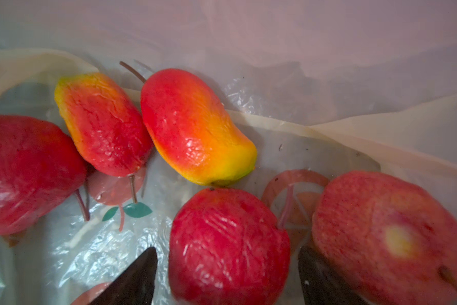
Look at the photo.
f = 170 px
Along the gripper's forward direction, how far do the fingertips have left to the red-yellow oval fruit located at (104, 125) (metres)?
0.033

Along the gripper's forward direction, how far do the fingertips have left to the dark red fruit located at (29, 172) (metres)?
0.013

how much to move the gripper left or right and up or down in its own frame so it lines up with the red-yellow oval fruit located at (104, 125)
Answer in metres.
0.072 to the left, then 0.058 up

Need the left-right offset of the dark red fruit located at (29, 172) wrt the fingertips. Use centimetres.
10.4 to the left

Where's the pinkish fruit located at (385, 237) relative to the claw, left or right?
right

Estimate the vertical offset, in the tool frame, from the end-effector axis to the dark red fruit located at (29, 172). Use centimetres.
4.0 up

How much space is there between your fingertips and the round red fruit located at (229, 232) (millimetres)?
29

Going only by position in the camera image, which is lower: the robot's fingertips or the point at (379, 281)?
the point at (379, 281)

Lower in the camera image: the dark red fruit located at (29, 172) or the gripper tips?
the gripper tips

